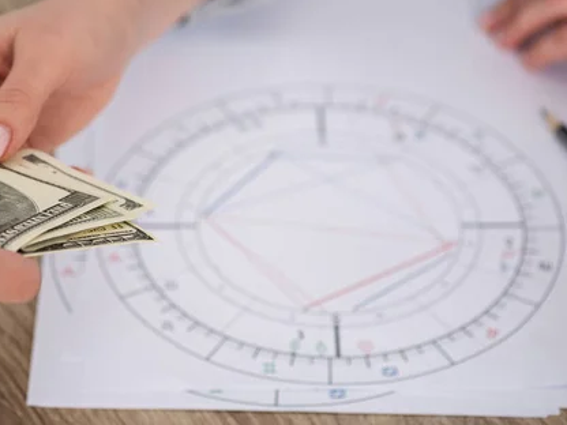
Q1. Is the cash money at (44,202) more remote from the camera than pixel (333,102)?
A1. No.

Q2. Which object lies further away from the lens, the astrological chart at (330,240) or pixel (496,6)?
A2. pixel (496,6)

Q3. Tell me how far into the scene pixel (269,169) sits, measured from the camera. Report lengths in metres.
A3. 0.644

